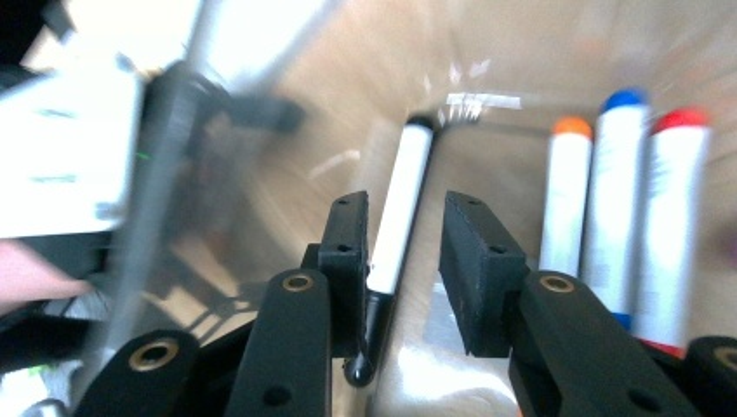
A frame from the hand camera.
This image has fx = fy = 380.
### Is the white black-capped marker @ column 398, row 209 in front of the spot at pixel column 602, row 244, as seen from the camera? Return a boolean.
false

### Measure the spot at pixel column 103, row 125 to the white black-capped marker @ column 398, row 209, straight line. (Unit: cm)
12.0 centimeters

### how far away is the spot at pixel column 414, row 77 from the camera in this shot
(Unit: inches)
8.2 inches

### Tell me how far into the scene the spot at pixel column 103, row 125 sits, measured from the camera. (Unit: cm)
12.2 centimeters

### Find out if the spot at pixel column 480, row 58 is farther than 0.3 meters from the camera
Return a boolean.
false

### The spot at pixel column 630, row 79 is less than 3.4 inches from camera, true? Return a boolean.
false

